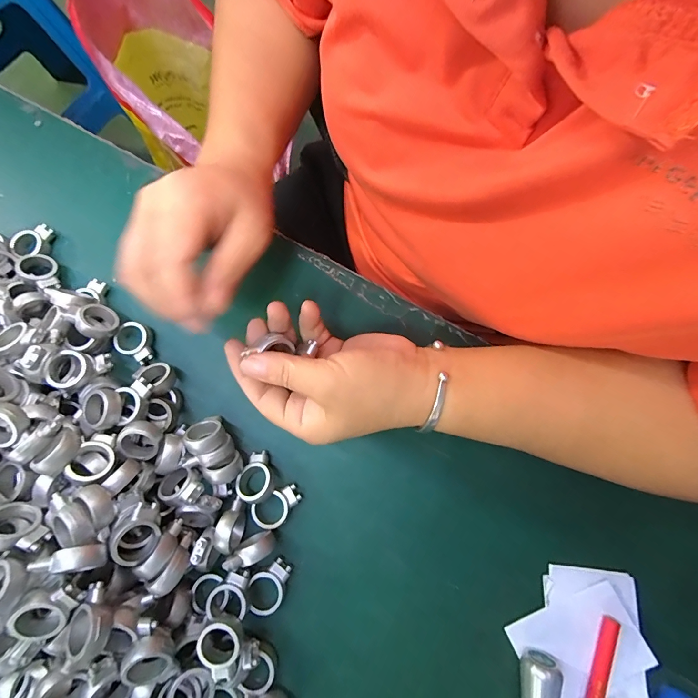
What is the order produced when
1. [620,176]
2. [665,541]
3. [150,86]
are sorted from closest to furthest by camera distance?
[620,176] < [665,541] < [150,86]

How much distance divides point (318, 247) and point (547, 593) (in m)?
0.369

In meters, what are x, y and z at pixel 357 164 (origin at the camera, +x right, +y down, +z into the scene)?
(0.005, -0.120, 0.232)

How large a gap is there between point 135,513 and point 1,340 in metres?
0.160

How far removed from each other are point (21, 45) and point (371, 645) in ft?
5.465

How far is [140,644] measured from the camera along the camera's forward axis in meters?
0.195

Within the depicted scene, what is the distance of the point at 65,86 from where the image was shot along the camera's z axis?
1.178 metres

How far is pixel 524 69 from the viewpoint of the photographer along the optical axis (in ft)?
0.437

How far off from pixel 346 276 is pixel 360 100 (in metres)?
0.116

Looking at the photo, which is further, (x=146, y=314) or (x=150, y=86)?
(x=150, y=86)

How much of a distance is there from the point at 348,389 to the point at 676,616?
0.859 feet

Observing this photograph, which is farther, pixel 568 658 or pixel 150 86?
pixel 150 86

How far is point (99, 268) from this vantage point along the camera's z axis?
289mm

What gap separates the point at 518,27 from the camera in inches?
5.01

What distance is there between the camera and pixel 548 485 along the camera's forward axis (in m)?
0.258

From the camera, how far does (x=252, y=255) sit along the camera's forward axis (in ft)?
0.702

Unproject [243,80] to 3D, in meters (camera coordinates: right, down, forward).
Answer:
(-0.072, -0.182, 0.242)

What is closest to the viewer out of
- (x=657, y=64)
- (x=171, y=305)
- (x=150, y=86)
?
(x=657, y=64)

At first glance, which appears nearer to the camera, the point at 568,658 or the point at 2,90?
the point at 568,658

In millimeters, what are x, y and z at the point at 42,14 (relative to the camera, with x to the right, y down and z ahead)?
(-707, -771, 813)

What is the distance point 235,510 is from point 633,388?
248 mm

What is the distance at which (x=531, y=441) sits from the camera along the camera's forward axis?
0.206 metres

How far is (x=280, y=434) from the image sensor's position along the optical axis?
10.42 inches
